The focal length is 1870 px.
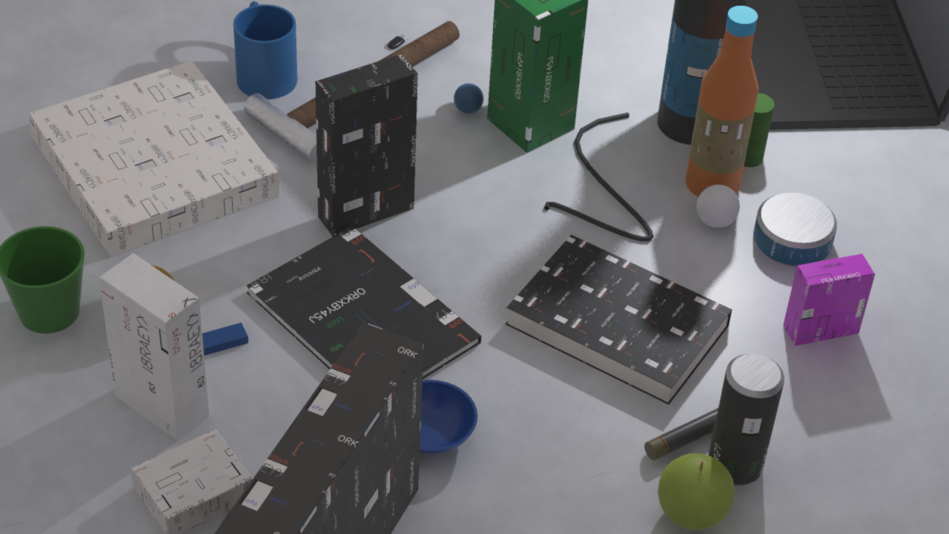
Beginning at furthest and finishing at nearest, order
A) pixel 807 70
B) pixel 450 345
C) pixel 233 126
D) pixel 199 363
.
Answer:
pixel 807 70, pixel 233 126, pixel 450 345, pixel 199 363

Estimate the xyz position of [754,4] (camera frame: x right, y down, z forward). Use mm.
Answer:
(341, -319, 2282)

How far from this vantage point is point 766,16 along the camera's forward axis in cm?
226.6

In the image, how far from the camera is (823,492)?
1.765m

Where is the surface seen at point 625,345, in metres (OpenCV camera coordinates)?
(0.149, 0.078, 1.853)

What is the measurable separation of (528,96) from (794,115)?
0.323 metres

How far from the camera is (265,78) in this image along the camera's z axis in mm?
2112

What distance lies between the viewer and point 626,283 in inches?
75.38

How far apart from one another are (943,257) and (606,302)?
385 millimetres

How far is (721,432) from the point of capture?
1.728 m

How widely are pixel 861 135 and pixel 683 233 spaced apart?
0.278 meters

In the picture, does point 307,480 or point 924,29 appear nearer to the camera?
point 307,480

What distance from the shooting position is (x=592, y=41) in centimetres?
223.6

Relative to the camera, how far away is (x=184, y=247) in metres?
1.959

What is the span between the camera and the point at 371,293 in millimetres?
1909

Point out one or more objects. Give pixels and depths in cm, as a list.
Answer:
- ball (718, 206): 198.4 cm

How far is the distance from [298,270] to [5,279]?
11.69 inches

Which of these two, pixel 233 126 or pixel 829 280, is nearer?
pixel 829 280
